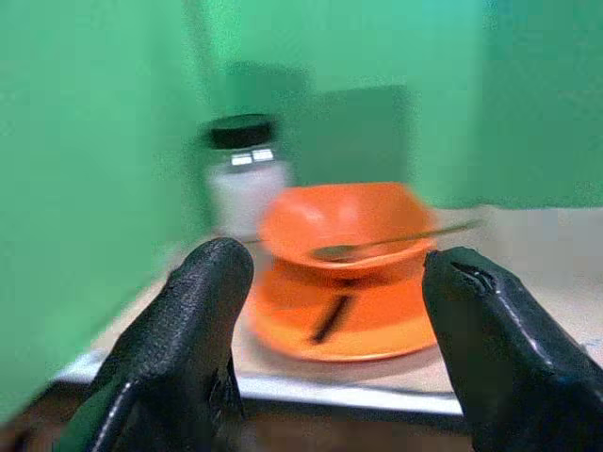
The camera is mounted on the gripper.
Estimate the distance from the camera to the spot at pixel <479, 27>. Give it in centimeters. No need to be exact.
45 cm
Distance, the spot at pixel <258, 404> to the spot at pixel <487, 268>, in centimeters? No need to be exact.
26 cm
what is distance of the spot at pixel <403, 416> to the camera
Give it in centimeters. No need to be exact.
27 cm
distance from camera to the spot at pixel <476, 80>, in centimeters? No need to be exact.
48 cm
